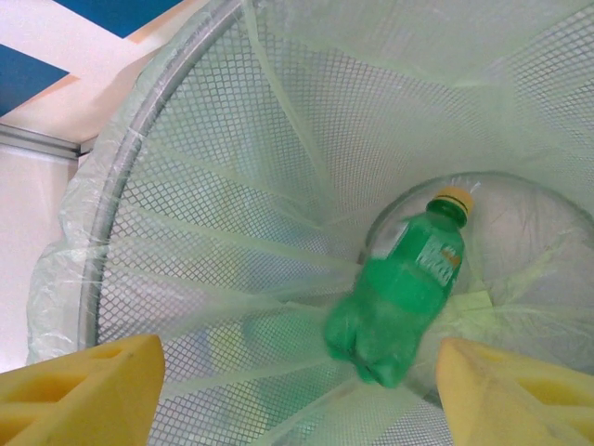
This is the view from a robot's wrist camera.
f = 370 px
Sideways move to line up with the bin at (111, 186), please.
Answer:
Left by 0.084 m.
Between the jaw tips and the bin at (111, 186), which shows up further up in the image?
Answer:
The bin at (111, 186).
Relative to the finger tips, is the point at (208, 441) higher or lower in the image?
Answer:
Lower.
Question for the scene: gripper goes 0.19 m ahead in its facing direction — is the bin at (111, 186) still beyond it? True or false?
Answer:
False.
